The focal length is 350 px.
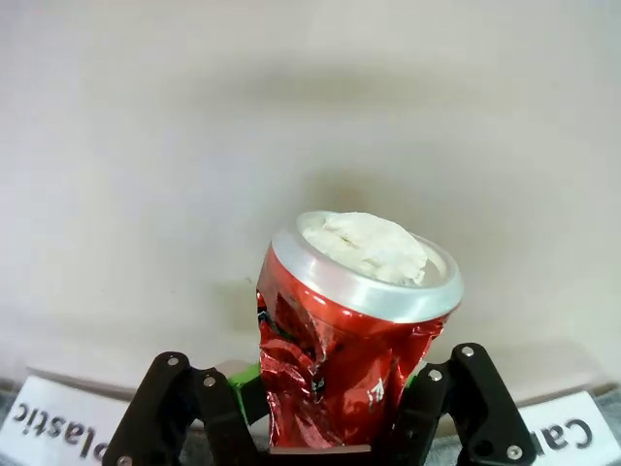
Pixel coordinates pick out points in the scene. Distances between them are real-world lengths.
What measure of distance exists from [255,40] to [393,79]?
0.067 metres

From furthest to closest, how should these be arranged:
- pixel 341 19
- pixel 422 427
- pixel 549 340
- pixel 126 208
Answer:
pixel 549 340, pixel 126 208, pixel 341 19, pixel 422 427

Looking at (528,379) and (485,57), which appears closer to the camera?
(485,57)

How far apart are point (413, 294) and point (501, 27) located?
0.492 ft

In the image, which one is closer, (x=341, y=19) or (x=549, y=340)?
(x=341, y=19)

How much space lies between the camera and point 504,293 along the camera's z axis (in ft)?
0.589

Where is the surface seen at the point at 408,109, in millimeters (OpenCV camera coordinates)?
(46, -62, 153)

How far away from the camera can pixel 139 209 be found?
0.549ft

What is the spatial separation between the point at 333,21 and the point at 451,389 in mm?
161

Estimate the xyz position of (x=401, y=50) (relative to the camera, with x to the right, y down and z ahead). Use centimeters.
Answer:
(4.3, -8.9, 14.5)

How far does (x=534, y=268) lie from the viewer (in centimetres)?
17.6

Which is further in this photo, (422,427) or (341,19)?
(341,19)

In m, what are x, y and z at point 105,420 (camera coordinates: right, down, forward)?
(-0.137, 0.121, 0.183)

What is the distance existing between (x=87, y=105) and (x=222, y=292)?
127 mm

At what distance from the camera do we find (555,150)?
157 millimetres

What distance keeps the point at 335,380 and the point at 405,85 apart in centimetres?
13.1

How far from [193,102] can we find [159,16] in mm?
52

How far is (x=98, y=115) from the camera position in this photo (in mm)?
153

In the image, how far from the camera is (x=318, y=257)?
0.101 meters

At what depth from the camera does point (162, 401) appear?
0.090 meters

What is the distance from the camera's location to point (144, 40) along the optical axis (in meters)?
0.143

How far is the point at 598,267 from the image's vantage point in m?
0.176

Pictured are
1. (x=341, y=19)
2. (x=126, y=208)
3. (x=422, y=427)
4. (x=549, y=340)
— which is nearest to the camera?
(x=422, y=427)
